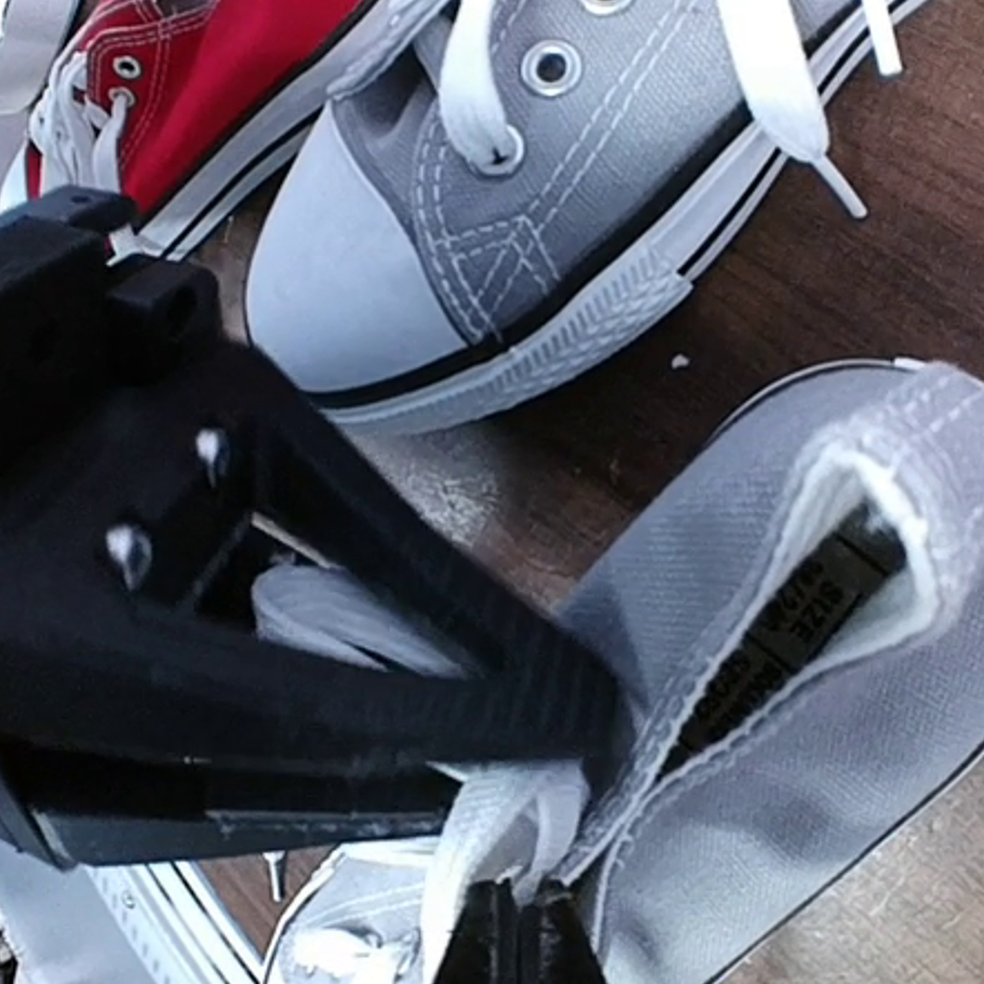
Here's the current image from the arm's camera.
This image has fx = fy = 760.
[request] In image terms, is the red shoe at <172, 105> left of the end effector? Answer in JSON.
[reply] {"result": true}
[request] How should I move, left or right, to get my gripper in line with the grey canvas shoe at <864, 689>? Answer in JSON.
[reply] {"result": "right"}
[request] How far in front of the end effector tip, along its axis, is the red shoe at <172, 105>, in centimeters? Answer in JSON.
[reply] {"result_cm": 15.5}
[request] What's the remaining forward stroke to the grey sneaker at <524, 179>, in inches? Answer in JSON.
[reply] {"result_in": 2.3}
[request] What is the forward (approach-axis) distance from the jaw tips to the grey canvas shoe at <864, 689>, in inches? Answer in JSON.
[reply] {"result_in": 0.5}
